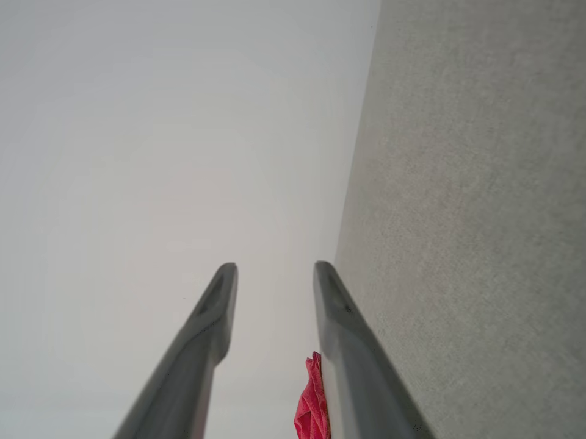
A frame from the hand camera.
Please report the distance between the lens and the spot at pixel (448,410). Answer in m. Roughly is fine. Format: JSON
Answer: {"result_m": 0.21}
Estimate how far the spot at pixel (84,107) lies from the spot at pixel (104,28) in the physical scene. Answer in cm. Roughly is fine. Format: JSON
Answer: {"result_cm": 14}
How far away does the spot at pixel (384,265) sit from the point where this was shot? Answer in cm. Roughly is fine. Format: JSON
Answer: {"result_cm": 31}
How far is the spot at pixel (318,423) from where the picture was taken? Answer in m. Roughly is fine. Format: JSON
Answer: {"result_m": 0.51}
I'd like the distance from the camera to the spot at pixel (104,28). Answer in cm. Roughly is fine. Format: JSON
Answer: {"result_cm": 48}
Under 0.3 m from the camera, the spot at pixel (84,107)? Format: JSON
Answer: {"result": false}
